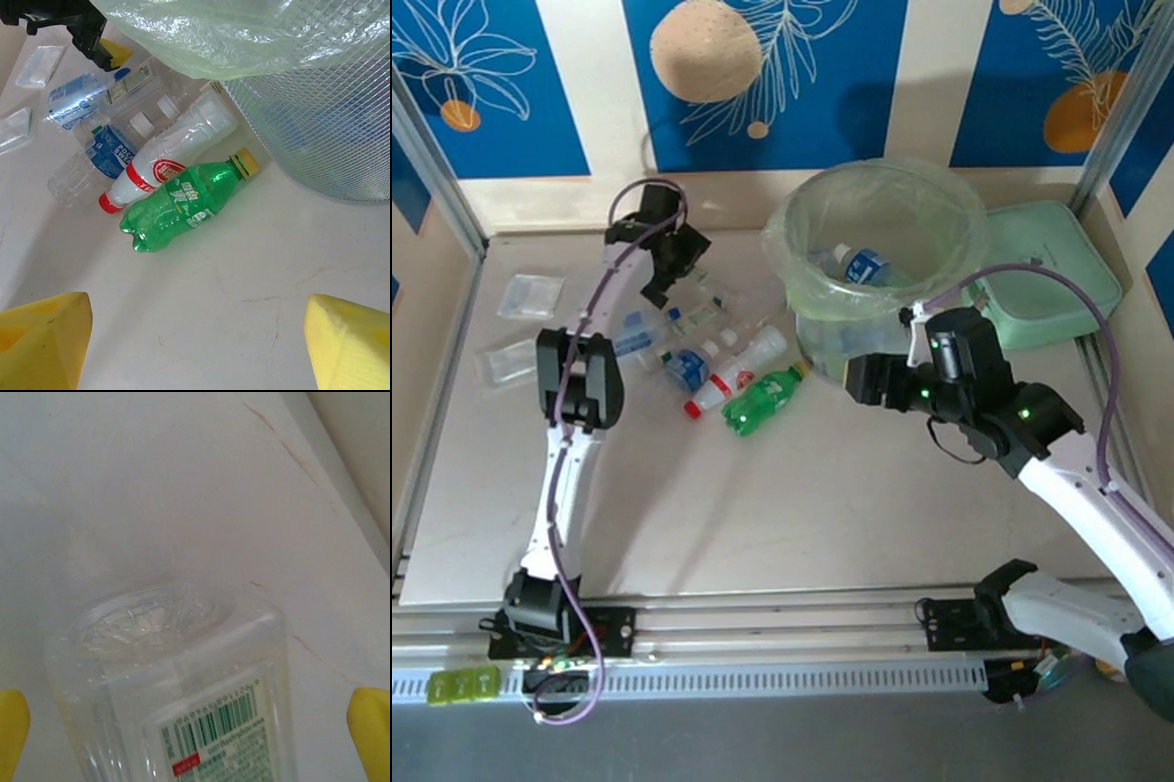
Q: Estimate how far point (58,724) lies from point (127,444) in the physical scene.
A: 104 mm
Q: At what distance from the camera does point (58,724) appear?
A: 112 mm
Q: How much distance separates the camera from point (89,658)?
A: 114 mm
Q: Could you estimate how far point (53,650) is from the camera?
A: 108 mm
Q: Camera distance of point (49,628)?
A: 107 mm
